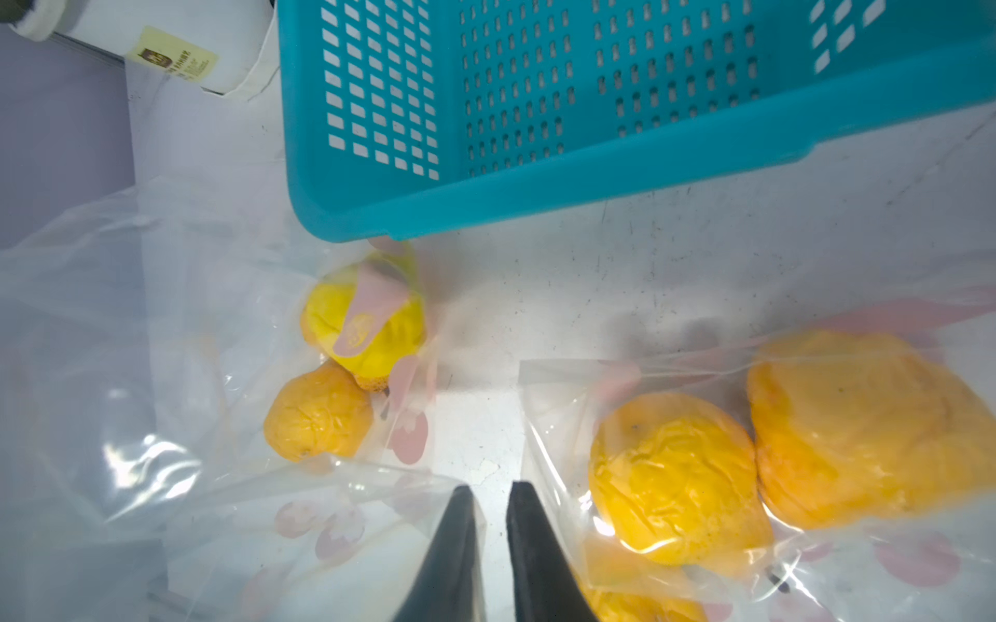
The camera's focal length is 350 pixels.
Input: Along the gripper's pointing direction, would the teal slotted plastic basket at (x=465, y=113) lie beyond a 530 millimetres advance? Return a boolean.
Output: False
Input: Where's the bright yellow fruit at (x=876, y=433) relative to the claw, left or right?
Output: The answer is right.
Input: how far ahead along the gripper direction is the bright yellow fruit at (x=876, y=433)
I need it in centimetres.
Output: Around 2.2 centimetres forward.
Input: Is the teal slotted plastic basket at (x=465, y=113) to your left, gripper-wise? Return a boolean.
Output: True
